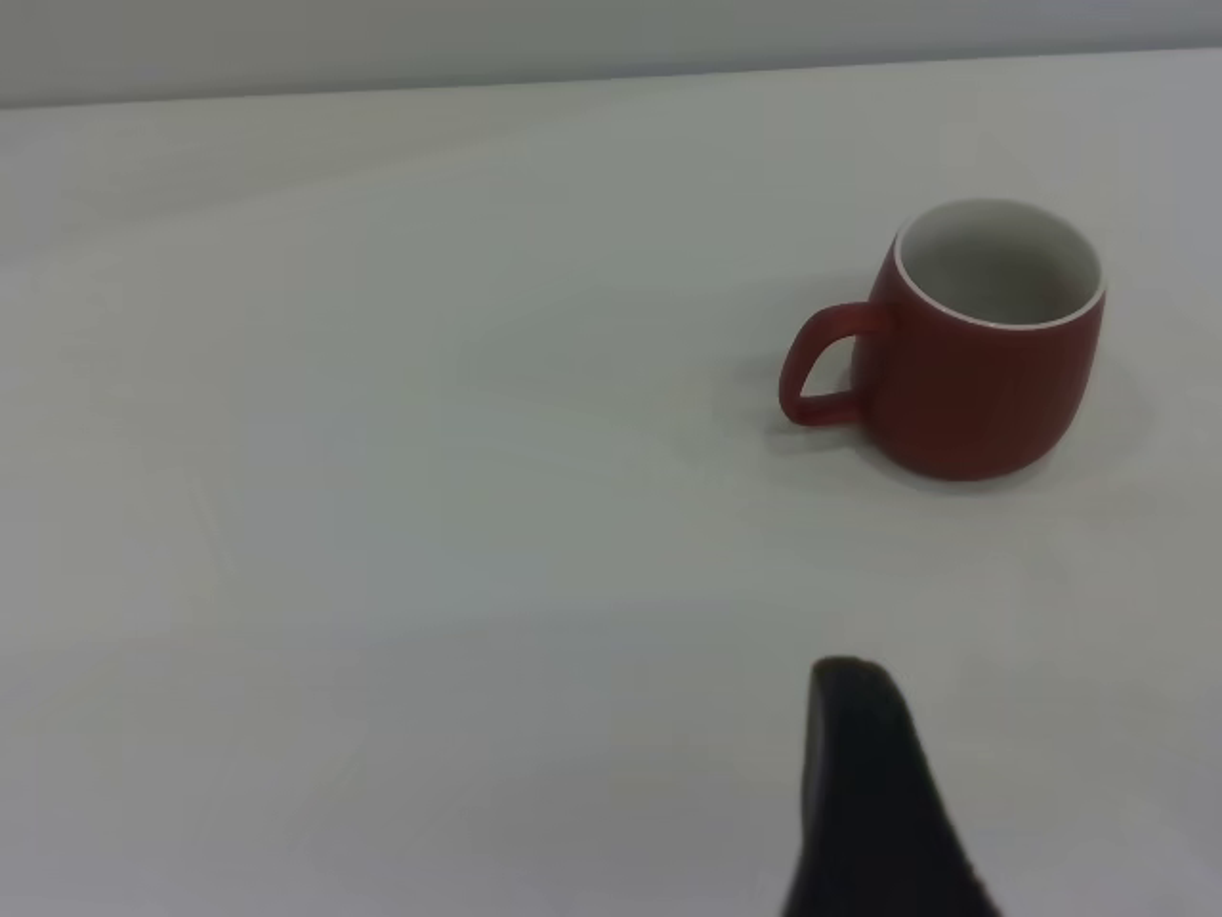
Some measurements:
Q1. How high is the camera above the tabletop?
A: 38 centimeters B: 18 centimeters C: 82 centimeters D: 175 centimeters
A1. A: 38 centimeters

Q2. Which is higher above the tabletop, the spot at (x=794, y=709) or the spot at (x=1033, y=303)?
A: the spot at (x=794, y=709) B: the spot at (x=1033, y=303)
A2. B: the spot at (x=1033, y=303)

